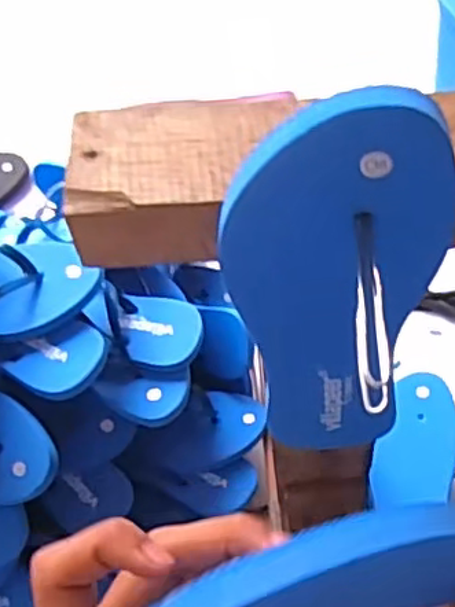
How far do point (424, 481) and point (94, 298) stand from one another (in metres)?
0.347

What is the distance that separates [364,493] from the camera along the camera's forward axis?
55.7 centimetres

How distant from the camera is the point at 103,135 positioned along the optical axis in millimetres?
336

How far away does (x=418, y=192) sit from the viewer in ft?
0.941

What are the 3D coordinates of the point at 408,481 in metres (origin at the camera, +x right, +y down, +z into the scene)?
(0.173, 0.170, 0.710)

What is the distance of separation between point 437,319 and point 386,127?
67.7 cm

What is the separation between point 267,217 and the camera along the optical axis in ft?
0.977

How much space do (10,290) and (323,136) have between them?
475mm

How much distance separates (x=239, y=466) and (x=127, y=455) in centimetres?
11.0

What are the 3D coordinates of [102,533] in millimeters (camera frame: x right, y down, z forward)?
(-39, 74, 249)

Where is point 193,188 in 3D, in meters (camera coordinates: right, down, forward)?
(-0.012, -0.044, 0.315)

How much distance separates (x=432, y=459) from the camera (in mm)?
713

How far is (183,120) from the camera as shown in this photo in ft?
1.102

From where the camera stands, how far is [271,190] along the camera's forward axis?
28.7 cm

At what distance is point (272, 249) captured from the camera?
0.312 meters

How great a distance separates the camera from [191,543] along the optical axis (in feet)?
0.859
